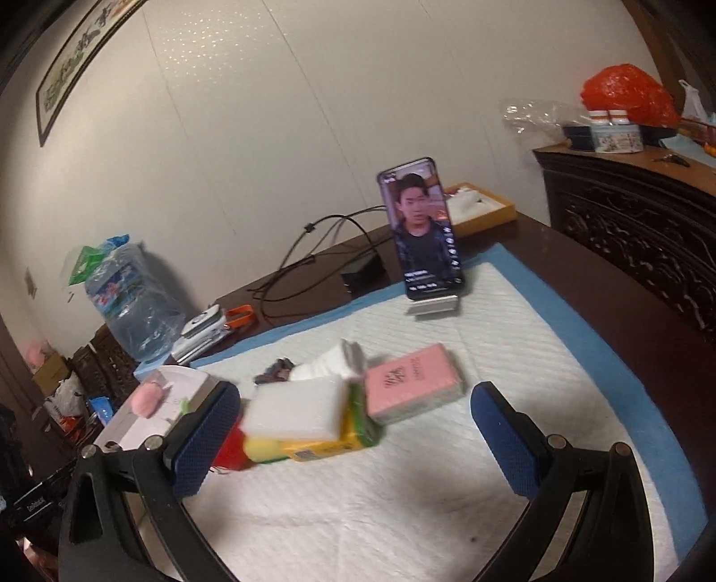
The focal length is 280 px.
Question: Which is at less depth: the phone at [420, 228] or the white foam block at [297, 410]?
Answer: the white foam block

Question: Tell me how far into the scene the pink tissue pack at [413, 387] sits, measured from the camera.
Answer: 19.7 centimetres

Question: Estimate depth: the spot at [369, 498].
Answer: 15.7 centimetres

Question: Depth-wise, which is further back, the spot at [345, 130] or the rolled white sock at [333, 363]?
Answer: the spot at [345, 130]

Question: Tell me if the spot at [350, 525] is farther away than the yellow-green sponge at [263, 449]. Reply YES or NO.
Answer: NO

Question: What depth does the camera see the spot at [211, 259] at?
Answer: 81.5 centimetres

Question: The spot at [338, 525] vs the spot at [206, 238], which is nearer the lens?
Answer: the spot at [338, 525]

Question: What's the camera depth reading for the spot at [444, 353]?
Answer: 21.3 centimetres

